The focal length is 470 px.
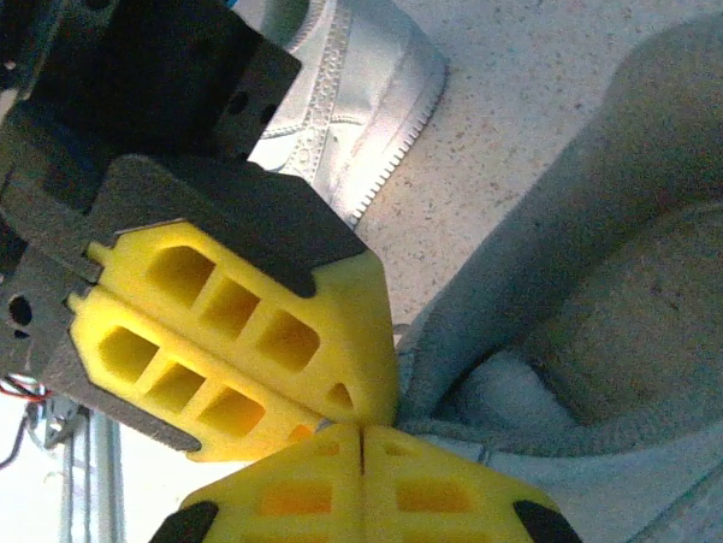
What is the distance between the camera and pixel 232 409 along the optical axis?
0.319 feet

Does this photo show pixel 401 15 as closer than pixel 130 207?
No

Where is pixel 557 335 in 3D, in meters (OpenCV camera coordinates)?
(0.068, 0.022, 0.162)

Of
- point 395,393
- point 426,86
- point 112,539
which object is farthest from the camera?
point 112,539

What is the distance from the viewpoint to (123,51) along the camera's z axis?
0.092m

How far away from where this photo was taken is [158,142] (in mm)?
102

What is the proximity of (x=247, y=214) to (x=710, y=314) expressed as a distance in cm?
14.0

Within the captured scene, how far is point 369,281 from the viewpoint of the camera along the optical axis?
9.7cm

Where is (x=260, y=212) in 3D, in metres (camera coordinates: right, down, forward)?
(-0.019, -0.011, 0.088)

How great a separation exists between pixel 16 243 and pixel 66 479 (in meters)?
0.438

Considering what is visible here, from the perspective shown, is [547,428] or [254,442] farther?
[547,428]

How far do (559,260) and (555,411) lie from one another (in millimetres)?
39

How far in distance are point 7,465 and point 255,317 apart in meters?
0.625

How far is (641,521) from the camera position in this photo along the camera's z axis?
0.091 m

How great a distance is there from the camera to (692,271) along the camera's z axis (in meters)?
0.146

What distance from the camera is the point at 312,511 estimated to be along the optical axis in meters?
0.072

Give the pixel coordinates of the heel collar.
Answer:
[618, 331]

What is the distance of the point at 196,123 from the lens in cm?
11.1
